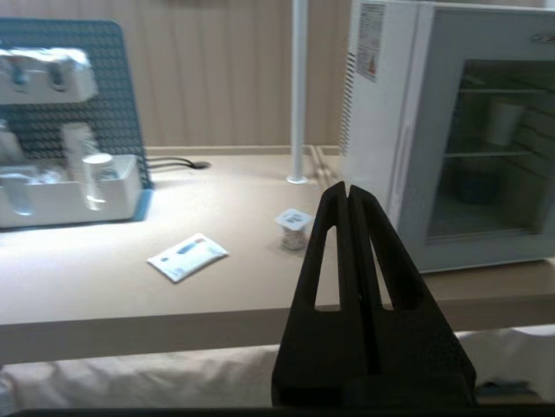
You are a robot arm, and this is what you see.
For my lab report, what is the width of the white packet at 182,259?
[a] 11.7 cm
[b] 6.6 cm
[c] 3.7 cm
a
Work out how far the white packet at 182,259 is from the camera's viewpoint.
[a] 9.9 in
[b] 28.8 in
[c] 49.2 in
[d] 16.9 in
b
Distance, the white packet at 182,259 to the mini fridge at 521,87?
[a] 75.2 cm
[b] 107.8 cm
a
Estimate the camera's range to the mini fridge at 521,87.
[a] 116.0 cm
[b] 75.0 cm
b
